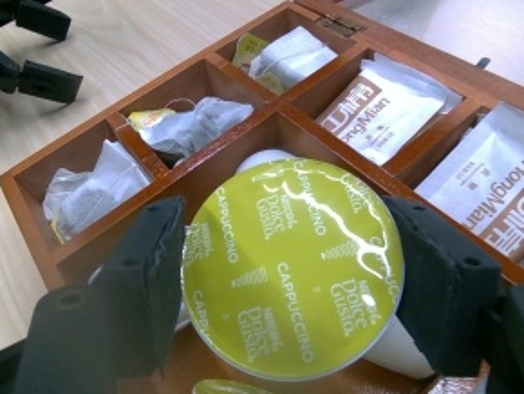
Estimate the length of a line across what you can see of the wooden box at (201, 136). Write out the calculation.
Physical size ~ 24.4 cm
Endpoints: (3, 175), (501, 78)
Apparent size = sqrt((501 - 3)**2 + (175 - 78)**2) = 507 px
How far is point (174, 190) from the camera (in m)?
0.178
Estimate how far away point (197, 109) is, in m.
0.201
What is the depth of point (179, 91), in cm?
22.6
